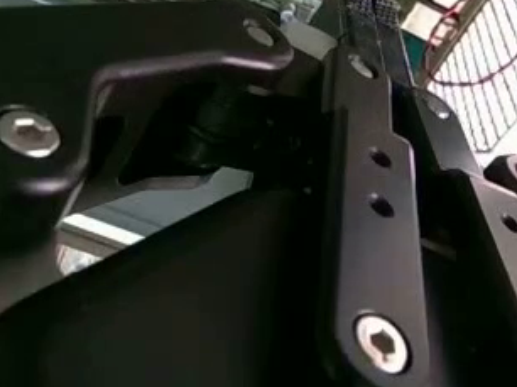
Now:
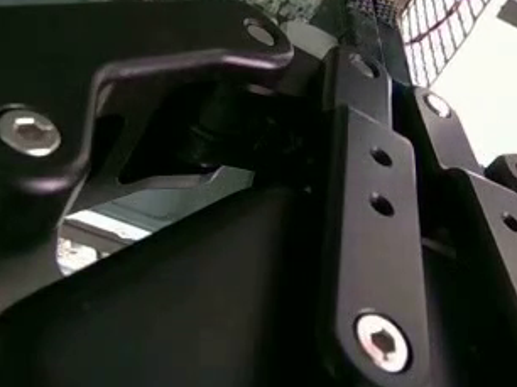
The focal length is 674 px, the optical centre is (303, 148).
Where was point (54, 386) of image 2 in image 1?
on the gripper
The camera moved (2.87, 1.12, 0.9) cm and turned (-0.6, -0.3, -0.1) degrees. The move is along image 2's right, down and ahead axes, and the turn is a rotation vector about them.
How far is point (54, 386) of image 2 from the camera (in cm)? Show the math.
Same point in image 1: it moves with the camera, so can't triangulate
Depth ≈ 5.8 cm
